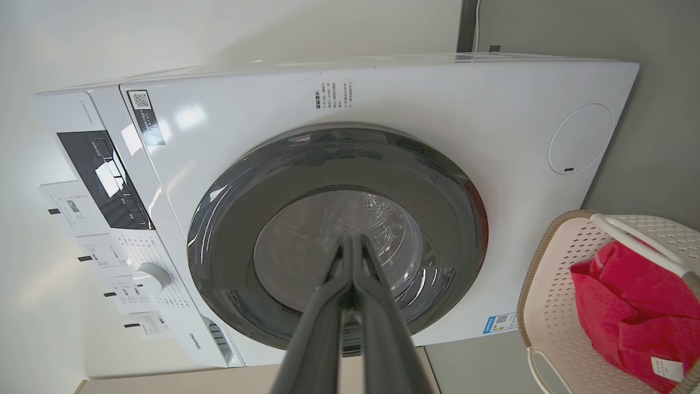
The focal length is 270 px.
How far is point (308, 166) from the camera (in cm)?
35.4
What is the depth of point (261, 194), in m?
0.37
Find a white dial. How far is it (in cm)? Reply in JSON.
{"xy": [151, 278], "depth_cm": 47.8}
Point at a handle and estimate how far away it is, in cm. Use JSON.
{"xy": [531, 351], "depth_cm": 48.7}
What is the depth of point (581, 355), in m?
0.46
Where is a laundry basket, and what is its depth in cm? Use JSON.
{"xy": [582, 230], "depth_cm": 40.7}
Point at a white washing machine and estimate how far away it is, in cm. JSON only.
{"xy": [431, 152], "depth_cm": 36.0}
